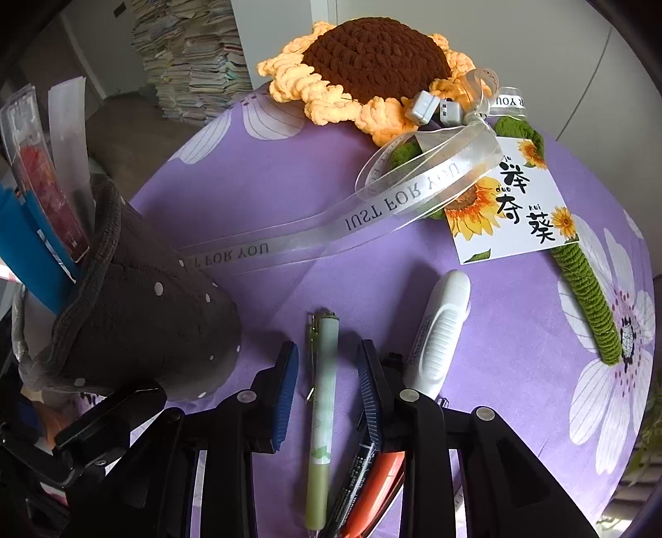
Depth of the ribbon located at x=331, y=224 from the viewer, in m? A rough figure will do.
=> 0.15 metres
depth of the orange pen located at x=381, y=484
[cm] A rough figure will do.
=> 9 centimetres
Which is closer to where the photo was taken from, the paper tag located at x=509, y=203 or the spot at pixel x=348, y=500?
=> the spot at pixel x=348, y=500
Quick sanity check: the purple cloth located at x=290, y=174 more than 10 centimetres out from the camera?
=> yes
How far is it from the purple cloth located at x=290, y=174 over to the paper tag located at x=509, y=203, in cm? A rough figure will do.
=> 15 centimetres
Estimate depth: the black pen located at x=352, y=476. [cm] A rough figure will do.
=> 10 centimetres
